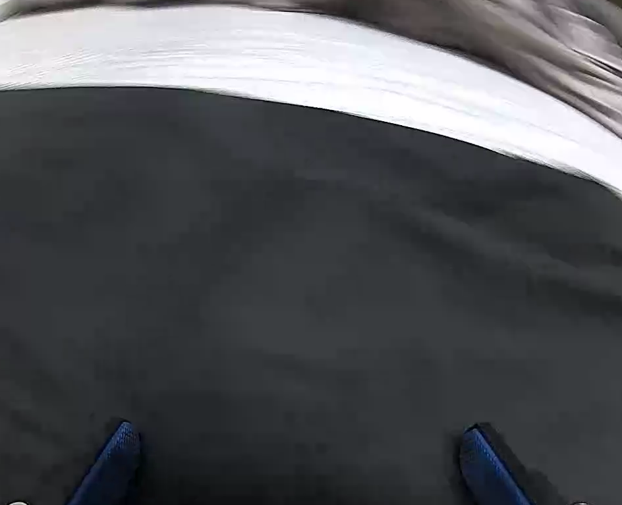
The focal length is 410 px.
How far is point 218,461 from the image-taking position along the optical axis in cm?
11.1

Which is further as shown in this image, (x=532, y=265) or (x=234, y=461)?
(x=532, y=265)

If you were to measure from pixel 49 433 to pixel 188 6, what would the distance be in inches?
26.56

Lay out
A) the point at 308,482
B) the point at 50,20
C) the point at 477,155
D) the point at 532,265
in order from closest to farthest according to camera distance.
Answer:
the point at 308,482, the point at 532,265, the point at 477,155, the point at 50,20

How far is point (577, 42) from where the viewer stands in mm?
532

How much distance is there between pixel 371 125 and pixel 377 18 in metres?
0.432

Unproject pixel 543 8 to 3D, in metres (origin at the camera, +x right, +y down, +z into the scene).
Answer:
(0.376, -0.412, 0.494)

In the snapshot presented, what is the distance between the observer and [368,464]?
0.382 feet

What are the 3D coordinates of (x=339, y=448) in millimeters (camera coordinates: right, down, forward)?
(10, 63, 120)

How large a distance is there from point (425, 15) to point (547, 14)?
0.209 metres

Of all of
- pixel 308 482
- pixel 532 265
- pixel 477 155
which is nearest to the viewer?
pixel 308 482

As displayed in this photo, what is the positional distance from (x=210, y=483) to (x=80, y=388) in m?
0.060

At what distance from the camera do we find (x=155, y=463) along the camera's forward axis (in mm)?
107

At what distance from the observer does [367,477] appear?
0.113 metres

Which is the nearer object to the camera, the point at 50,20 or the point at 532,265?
the point at 532,265

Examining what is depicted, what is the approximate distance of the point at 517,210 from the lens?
239mm

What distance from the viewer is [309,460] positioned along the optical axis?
0.379 feet

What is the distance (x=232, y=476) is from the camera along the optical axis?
10.8 cm

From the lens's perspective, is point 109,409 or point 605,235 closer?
point 109,409

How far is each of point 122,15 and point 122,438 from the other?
0.677m

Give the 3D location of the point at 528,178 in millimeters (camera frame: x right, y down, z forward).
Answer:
(164, -60, 273)

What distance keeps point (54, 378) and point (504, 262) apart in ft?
0.708

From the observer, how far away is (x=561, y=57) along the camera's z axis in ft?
1.774
